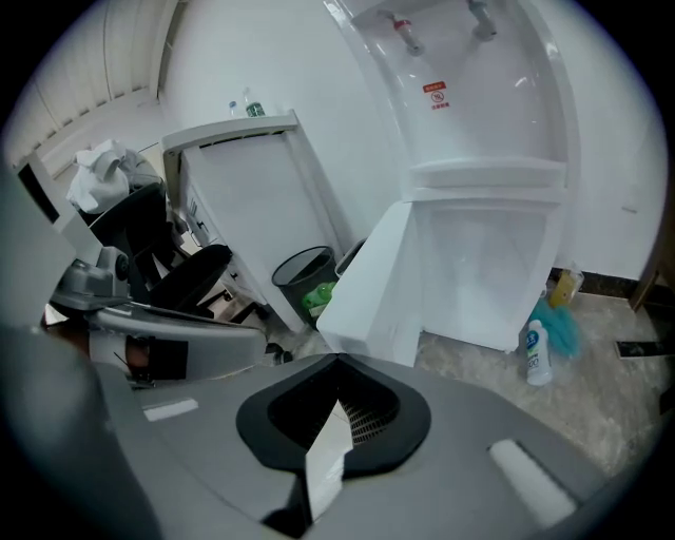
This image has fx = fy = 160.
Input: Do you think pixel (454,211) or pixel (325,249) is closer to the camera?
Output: pixel (454,211)
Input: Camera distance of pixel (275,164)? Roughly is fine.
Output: 0.48 metres
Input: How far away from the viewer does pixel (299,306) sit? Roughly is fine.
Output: 0.57 metres
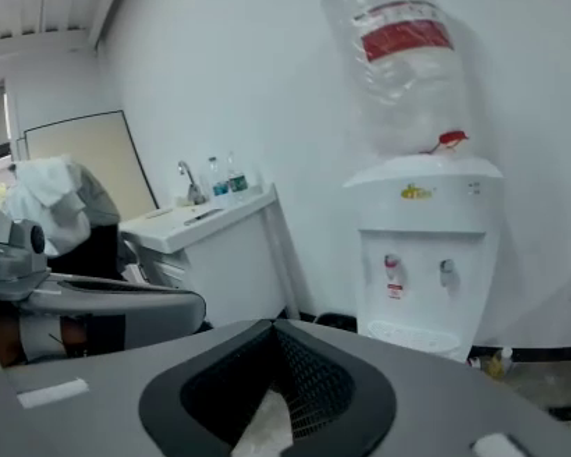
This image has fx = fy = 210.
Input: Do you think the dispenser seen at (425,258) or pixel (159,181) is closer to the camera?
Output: the dispenser seen at (425,258)
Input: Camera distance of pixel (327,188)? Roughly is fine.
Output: 0.68 metres
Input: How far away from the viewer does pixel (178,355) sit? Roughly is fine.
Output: 0.06 metres
